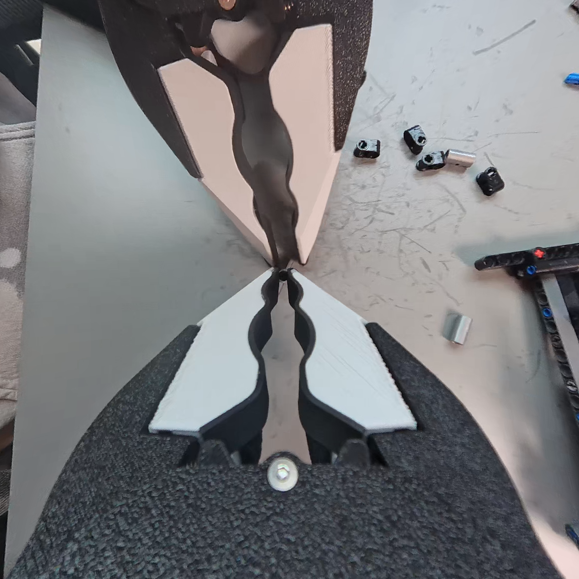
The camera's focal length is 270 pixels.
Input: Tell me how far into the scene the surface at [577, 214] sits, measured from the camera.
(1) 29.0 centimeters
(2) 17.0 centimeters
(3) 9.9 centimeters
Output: 2
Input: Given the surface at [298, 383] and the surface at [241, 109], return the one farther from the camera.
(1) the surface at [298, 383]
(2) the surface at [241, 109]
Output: 1
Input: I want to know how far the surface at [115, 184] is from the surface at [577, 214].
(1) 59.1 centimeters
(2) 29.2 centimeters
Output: 2
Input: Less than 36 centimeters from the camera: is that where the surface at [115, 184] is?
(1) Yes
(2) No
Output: 1
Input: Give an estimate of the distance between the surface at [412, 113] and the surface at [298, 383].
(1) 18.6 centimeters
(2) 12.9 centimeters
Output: 1
